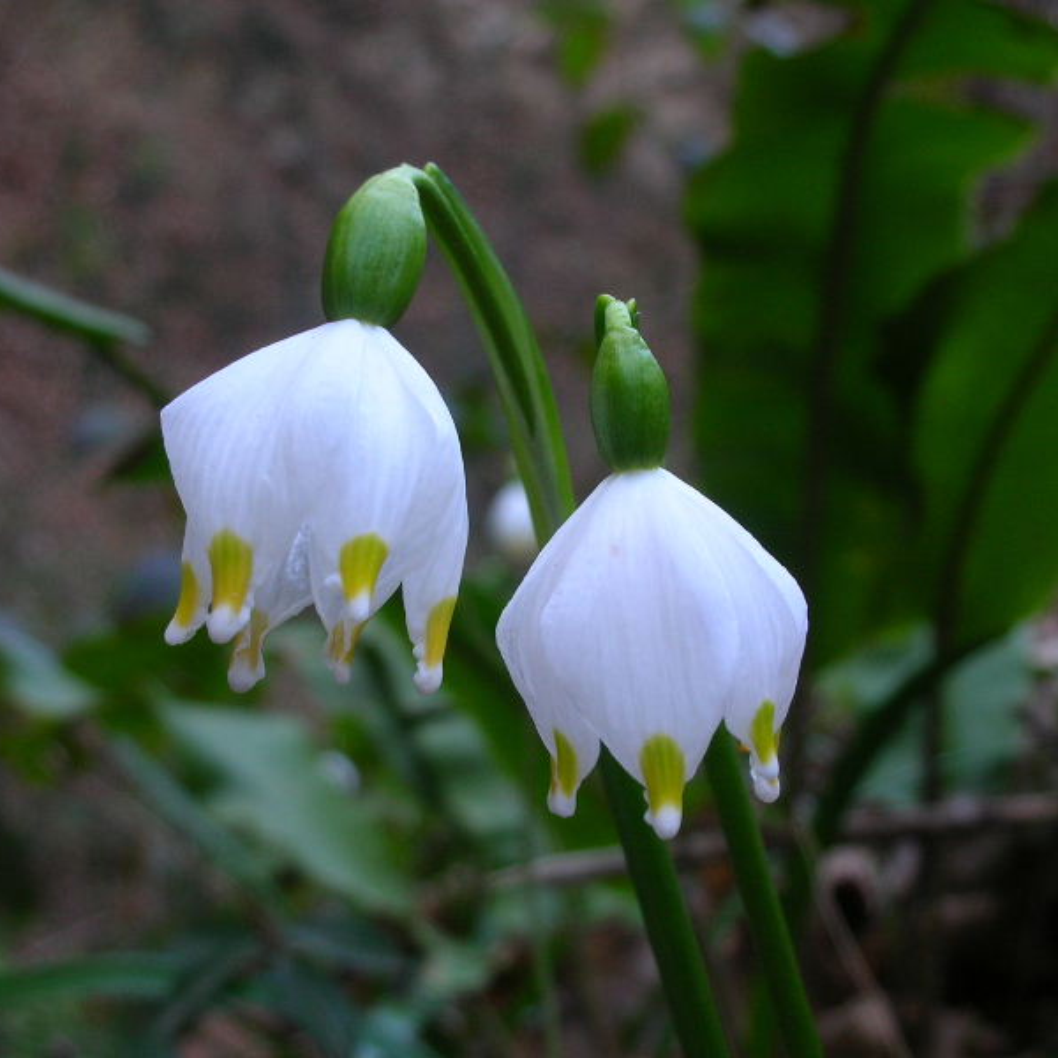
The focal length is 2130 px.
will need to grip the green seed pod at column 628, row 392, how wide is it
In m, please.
Looks like 0.005 m.
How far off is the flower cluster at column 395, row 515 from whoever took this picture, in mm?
Depth: 127 mm.
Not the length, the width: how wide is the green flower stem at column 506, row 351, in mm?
3 mm, roughly.
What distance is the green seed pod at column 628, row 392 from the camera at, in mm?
Maybe 131 mm.
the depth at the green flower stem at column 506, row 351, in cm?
Maybe 14.3 cm.
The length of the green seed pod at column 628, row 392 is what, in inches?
Approximately 0.4 in.
